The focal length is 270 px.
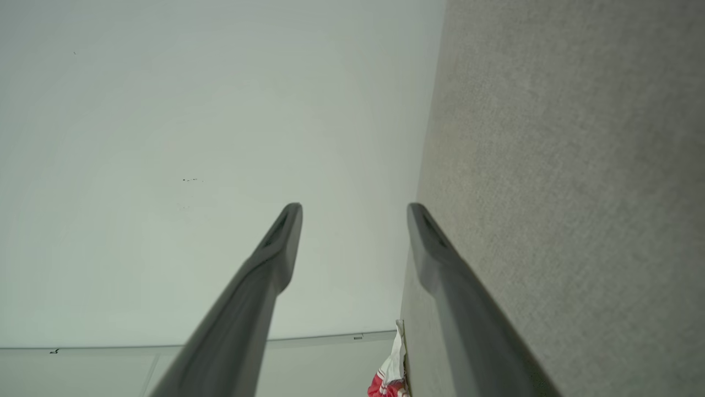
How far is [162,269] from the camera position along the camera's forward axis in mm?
830

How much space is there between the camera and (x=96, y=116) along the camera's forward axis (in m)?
0.56

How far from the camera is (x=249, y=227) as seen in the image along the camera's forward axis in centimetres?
74.7

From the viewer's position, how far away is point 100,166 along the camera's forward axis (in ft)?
2.06

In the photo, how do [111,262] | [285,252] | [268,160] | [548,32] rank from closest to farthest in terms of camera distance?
[285,252] < [548,32] < [268,160] < [111,262]

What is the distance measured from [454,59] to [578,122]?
17.5cm

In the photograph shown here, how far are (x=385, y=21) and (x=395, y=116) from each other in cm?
17.7

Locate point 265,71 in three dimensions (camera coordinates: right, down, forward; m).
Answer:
(-0.167, -0.245, 0.522)

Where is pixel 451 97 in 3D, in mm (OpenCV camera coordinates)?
(107, -105, 284)

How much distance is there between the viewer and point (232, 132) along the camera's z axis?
0.59m

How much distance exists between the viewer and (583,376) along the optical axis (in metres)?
0.14

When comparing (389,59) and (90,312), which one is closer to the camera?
(389,59)

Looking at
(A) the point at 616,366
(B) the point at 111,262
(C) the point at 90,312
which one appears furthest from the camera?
(C) the point at 90,312

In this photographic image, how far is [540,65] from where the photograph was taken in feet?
0.52

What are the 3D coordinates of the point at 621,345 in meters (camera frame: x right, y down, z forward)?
(0.127, 0.070, 0.118)

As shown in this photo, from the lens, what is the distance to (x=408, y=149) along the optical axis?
2.044 ft

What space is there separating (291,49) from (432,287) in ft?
1.76

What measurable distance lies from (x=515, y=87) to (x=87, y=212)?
0.97 metres

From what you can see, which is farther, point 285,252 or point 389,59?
point 389,59

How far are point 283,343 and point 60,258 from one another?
2.632 feet

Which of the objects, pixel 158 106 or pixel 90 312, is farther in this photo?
pixel 90 312

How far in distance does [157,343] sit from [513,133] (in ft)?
4.67

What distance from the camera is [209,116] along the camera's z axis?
0.57 m
